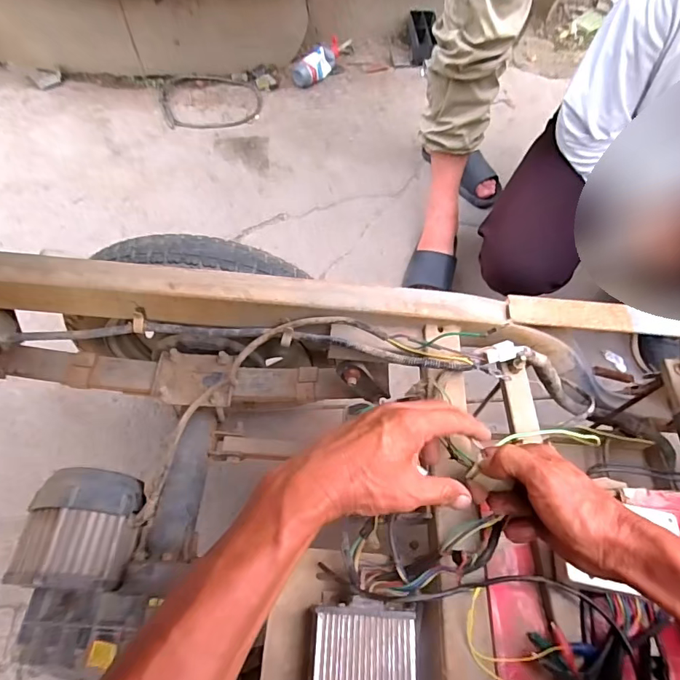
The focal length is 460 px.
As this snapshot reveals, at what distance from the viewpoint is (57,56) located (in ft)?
4.467

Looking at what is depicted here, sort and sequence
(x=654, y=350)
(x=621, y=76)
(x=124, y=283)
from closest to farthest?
(x=124, y=283)
(x=621, y=76)
(x=654, y=350)

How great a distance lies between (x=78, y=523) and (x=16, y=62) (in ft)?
5.002

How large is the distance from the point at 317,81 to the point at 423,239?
713 mm

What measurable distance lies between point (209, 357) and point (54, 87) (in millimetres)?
1238

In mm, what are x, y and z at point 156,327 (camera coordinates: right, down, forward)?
(-215, -15, 537)

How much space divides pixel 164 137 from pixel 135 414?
31.99 inches

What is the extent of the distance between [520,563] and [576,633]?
0.222ft

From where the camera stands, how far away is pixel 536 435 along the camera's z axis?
19.69 inches

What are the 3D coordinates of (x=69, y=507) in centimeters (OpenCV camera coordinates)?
(-33.4, 20.7, 56.6)

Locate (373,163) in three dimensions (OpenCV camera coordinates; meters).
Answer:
(0.092, -0.488, 1.269)

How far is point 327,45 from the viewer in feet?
4.765

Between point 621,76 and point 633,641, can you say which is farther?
point 621,76

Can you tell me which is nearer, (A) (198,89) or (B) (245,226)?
(B) (245,226)

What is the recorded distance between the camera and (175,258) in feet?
1.865

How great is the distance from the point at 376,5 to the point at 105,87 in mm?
877

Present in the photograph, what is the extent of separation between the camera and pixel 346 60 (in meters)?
1.466

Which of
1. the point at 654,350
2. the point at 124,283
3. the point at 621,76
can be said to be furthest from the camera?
the point at 654,350

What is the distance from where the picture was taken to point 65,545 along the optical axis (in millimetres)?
550

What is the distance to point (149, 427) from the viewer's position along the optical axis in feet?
3.042

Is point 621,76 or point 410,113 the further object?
point 410,113

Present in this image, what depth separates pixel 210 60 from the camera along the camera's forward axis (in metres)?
1.355

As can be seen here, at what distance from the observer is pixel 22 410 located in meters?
0.934
